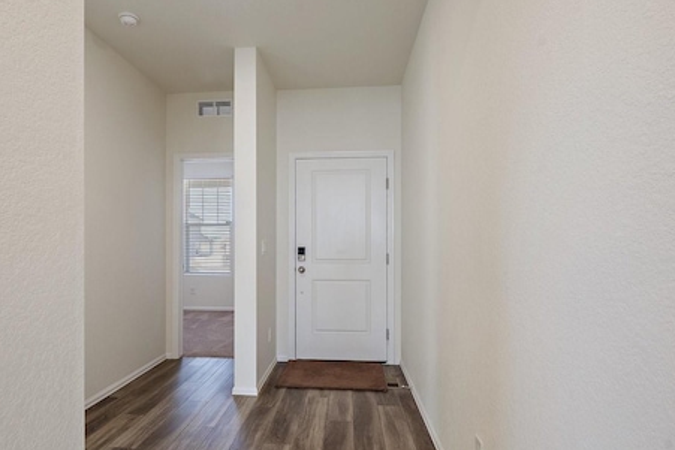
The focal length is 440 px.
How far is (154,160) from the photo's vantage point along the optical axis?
406 cm

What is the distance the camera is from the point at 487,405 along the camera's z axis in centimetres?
160

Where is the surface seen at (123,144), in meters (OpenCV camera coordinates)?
(-1.76, -0.66, 3.47)

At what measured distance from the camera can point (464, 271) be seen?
192cm

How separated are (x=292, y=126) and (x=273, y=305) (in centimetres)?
176

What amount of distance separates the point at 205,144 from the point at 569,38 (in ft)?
12.5

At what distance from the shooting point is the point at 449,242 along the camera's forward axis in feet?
7.18

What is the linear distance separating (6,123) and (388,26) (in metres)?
2.84

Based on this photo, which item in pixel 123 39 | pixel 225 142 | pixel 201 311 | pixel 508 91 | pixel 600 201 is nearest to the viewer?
pixel 600 201

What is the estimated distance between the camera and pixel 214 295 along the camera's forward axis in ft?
25.5

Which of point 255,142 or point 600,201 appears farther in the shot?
point 255,142

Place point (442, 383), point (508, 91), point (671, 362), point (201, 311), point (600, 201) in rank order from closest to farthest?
1. point (671, 362)
2. point (600, 201)
3. point (508, 91)
4. point (442, 383)
5. point (201, 311)

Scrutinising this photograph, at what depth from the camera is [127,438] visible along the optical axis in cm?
243

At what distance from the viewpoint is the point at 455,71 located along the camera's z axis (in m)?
2.13

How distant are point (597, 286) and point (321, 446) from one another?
1987mm

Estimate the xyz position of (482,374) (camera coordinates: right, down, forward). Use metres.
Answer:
(0.53, 0.55, 1.65)

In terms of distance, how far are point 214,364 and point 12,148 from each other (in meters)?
3.80

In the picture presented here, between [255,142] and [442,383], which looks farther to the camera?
[255,142]

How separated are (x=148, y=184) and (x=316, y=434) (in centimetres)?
265

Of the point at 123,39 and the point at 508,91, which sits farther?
the point at 123,39

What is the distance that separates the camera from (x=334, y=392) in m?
3.39

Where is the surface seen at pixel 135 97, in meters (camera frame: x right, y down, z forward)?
(-1.76, -1.09, 3.69)

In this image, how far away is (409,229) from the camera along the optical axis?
3633 millimetres
